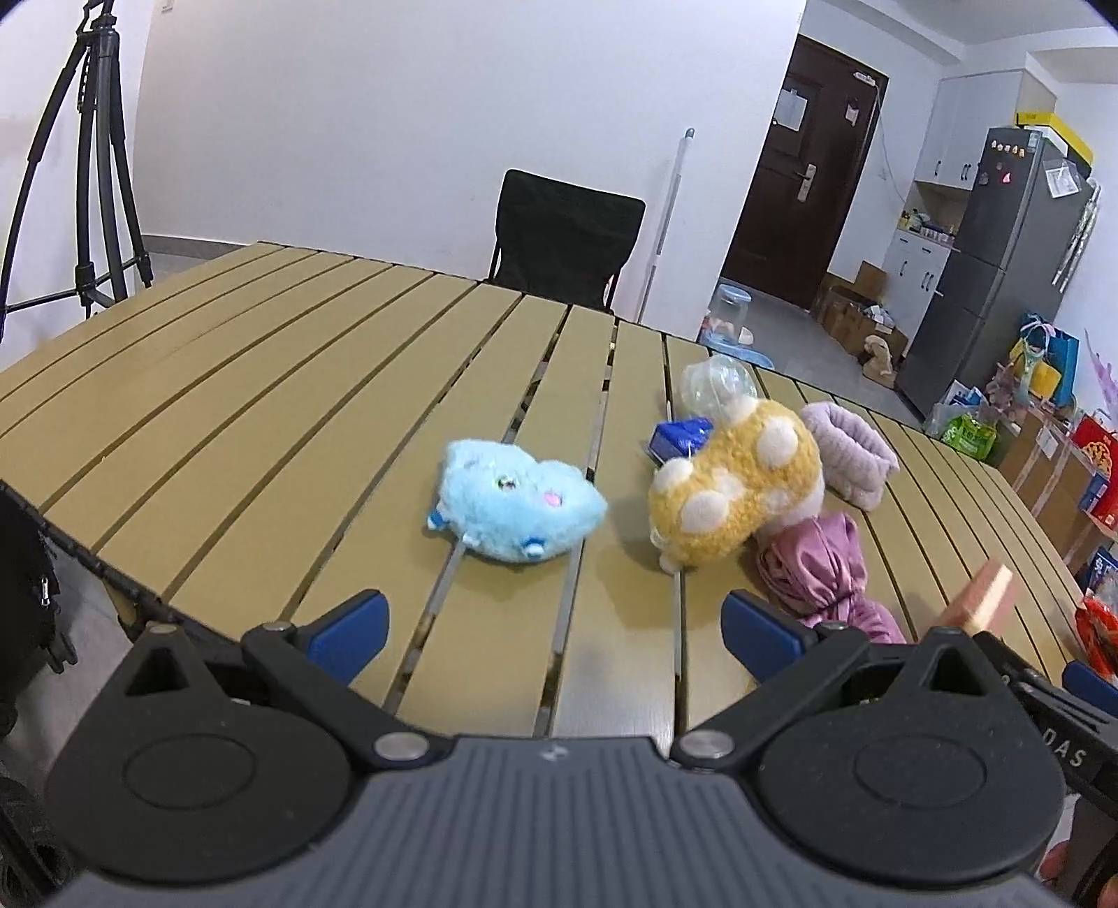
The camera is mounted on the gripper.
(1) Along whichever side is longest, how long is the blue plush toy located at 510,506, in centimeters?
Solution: 8 cm
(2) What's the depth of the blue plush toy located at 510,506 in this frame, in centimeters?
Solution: 24 cm
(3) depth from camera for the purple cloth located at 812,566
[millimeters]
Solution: 254 mm
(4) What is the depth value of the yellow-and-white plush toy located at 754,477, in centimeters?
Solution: 25 cm
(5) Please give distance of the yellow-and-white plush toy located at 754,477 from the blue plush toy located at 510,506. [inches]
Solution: 5 in
